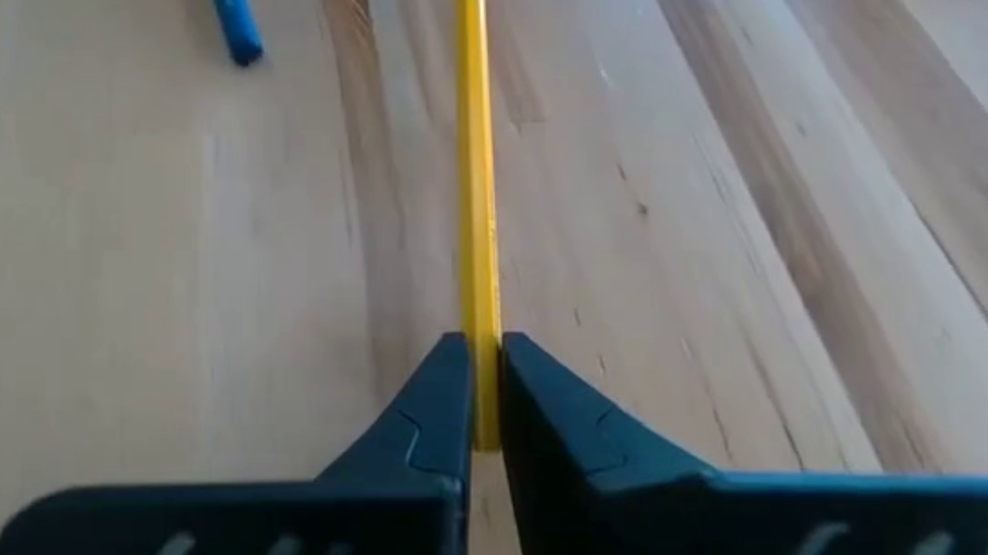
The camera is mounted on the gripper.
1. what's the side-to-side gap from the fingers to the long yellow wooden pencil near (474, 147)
left by 0.2 cm
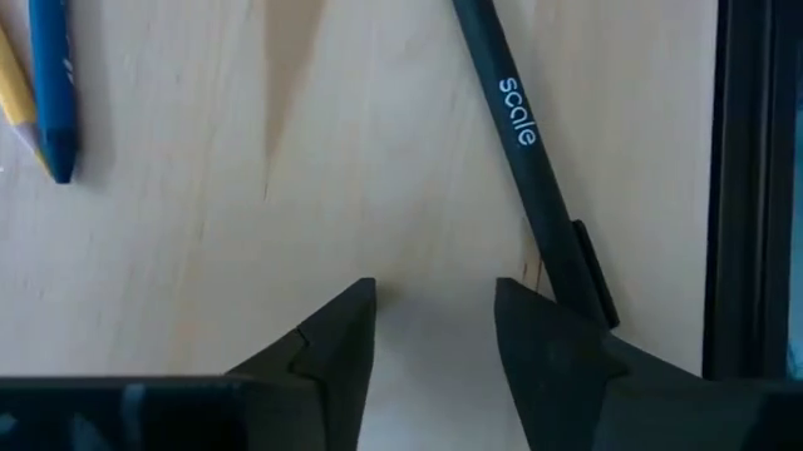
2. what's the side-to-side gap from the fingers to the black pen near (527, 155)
right by 2.1 cm
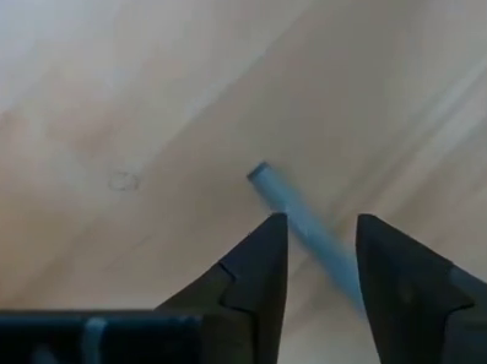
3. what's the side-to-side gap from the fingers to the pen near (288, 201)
left by 1.1 cm
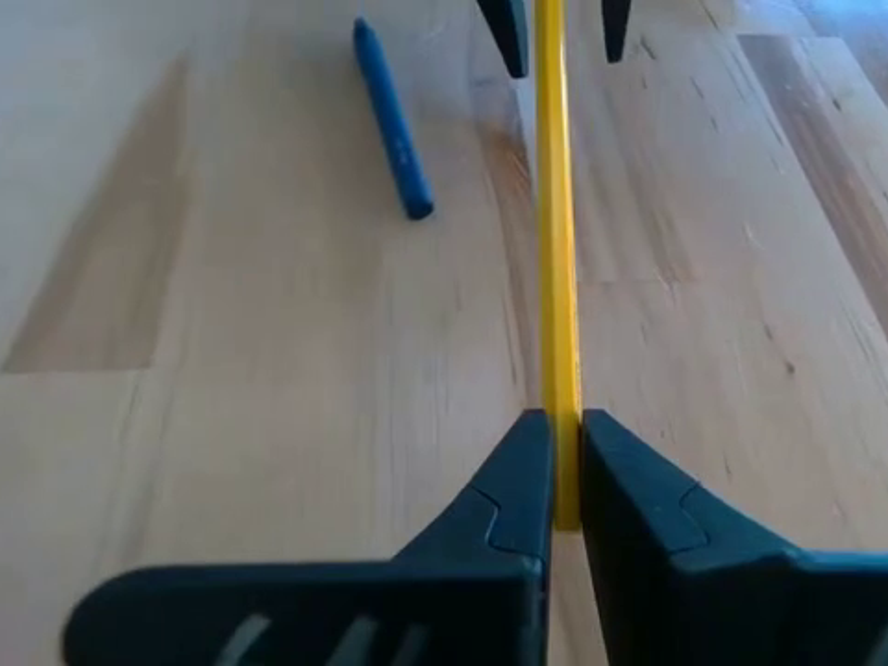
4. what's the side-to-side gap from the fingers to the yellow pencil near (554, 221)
left by 0.3 cm
